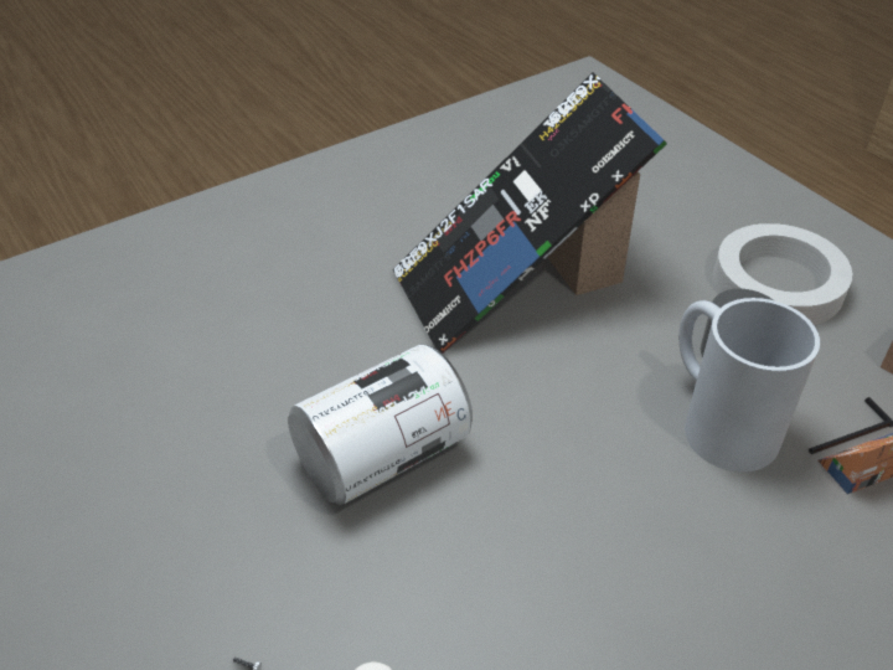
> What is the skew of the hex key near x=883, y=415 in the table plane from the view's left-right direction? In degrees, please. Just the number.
22
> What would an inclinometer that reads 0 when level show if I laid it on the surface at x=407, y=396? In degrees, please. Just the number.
26
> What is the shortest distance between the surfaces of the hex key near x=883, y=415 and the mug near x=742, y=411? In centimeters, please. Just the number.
1.9
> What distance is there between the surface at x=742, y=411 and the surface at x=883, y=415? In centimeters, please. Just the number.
14.8
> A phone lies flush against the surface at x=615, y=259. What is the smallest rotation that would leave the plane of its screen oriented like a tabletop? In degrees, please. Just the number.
90
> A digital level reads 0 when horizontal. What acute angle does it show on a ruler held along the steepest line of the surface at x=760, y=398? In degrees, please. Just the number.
90
